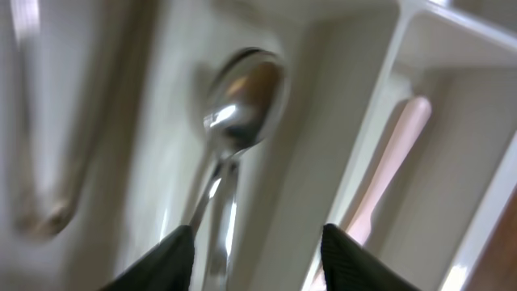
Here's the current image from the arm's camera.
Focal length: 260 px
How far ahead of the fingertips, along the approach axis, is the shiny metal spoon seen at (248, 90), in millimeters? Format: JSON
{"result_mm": 71}
